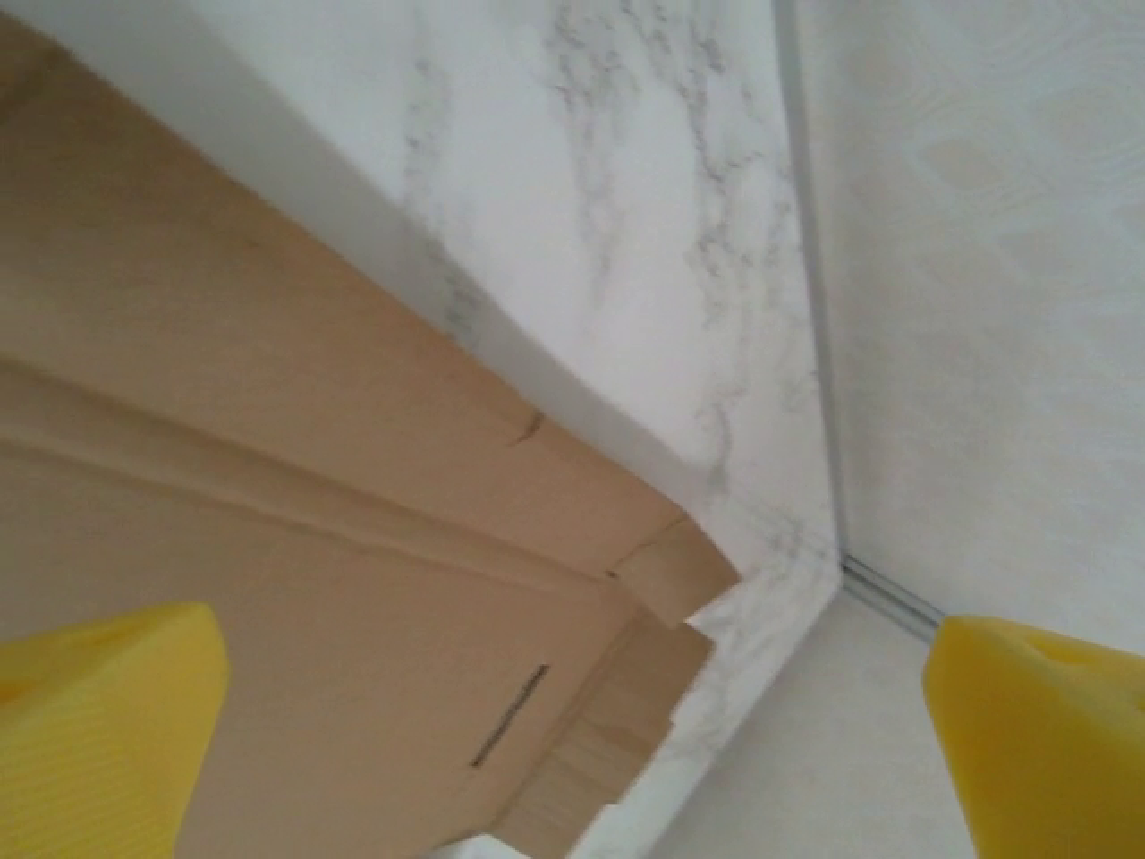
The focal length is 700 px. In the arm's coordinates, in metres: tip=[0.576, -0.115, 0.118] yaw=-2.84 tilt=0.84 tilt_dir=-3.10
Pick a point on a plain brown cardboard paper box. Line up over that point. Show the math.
Plain brown cardboard paper box: at (237, 430)
Going straight down, the gripper lands at: (235, 356)
Offset right in the image ~ -0.005 m
Offset up in the image ~ -0.017 m
Image right, in the arm's axes = (cos(yaw), sin(yaw)) = (cos(-2.84), sin(-2.84)) = (-0.955, -0.297)
Image up, in the arm's axes = (-sin(yaw), cos(yaw)) = (0.297, -0.955)
Move = offset right * image right + offset up * image up = -0.005 * (-0.955, -0.297) + (-0.017) * (0.297, -0.955) = (0.000, 0.018) m
Target = tip + move = (0.576, -0.115) + (0.000, 0.018) = (0.576, -0.097) m
Length of the move = sqrt(0.000**2 + 0.018**2) = 0.018 m
Lined up before moving (within 0.02 m)? 0.018 < 0.02, so yes
